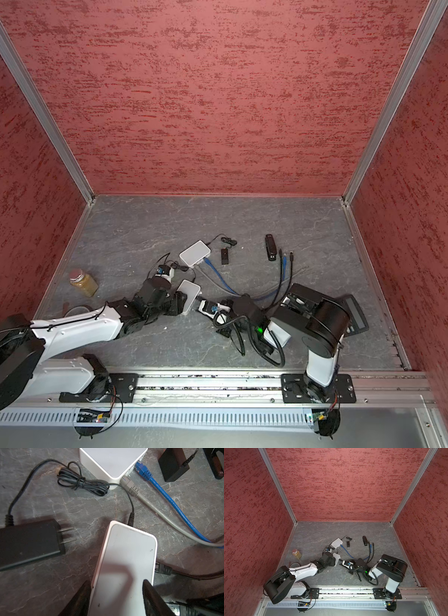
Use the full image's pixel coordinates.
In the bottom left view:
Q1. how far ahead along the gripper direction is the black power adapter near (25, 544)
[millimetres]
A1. 11 mm

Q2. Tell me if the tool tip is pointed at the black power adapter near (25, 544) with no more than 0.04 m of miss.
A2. no

